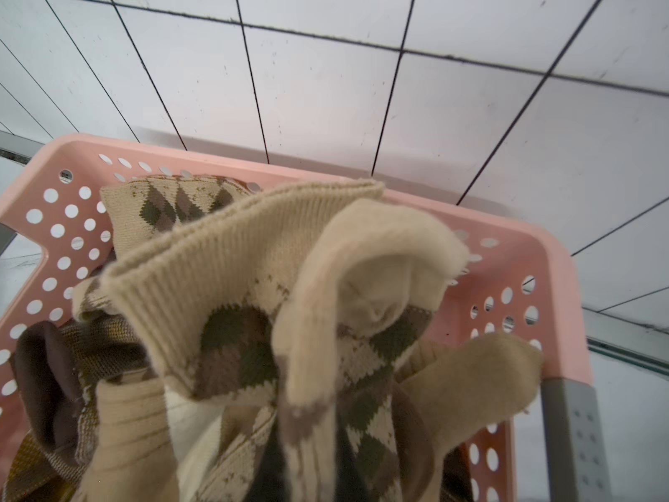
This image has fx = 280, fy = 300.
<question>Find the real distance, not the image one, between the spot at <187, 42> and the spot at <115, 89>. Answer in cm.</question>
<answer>8.9 cm</answer>
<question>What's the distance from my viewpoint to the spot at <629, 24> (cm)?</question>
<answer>10.1 cm</answer>
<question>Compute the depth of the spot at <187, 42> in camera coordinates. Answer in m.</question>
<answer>0.146 m</answer>
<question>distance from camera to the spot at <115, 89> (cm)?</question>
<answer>18.8 cm</answer>
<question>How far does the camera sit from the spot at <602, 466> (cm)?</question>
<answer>10.7 cm</answer>
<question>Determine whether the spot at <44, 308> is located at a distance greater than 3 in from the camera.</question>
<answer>yep</answer>
